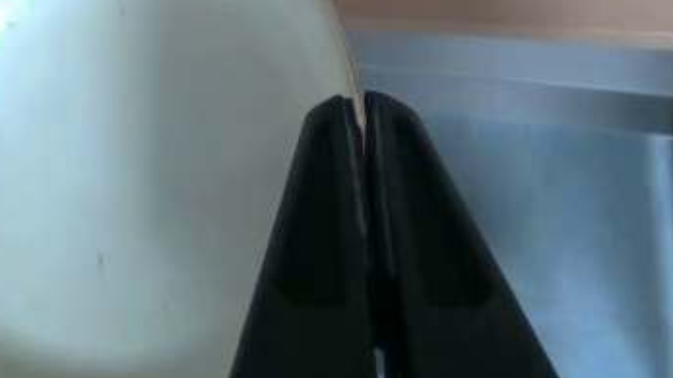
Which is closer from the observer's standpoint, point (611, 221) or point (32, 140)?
point (32, 140)

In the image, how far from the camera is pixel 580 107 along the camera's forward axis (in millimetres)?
802

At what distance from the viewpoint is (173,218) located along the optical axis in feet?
0.551

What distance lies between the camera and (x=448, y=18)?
19.2 centimetres

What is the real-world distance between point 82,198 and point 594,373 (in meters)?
0.897

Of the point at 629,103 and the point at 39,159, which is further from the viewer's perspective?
the point at 629,103

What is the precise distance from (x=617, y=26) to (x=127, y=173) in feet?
0.472

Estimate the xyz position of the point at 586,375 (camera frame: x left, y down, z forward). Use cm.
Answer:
(-34.8, 25.7, 92.3)

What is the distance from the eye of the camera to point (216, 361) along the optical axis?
0.163 m

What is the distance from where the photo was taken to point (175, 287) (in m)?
0.168

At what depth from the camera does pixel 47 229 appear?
175 mm

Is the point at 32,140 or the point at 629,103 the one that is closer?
the point at 32,140

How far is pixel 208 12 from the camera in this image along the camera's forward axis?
159 millimetres

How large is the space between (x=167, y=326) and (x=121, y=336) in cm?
1.4

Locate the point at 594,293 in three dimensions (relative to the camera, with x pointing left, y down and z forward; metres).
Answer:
(-0.360, 0.144, 0.917)

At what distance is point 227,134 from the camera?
6.38 inches

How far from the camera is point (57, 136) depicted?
17.3 centimetres

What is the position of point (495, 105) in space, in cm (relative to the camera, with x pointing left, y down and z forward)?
(-20.8, -11.0, 83.1)

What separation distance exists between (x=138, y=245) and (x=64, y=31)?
0.063 m

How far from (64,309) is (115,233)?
2.5cm

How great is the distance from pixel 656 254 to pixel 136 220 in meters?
0.878
